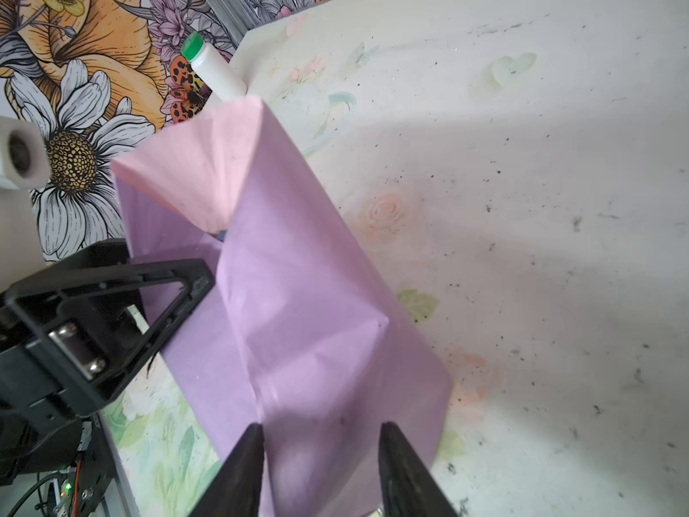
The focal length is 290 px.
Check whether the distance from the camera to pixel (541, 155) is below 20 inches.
Yep.
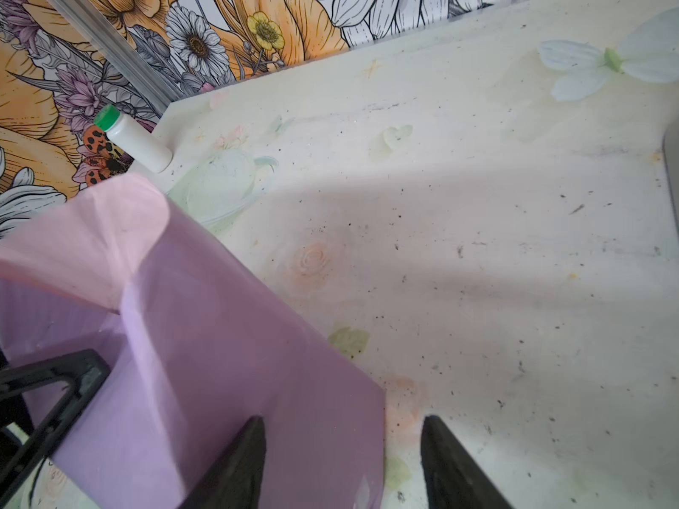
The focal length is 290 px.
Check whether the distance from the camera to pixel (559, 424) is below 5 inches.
Nope.
